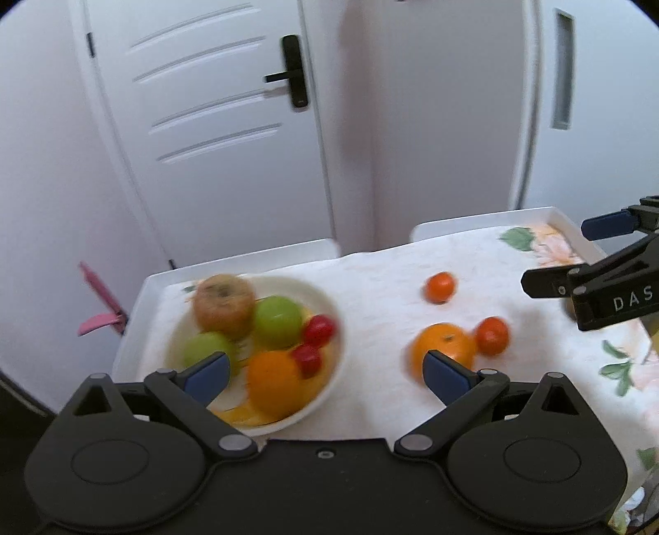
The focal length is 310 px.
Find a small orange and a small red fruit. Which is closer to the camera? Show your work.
Small orange: pixel (275, 391), depth ≈ 22.7 cm
Small red fruit: pixel (307, 355), depth ≈ 27.4 cm
Depths: 22.7 < 27.4
Closer: small orange
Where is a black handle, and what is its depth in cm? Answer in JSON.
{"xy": [293, 73], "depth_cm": 85.4}
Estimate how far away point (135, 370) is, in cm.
29.4
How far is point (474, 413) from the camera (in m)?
0.070
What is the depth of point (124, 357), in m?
0.286
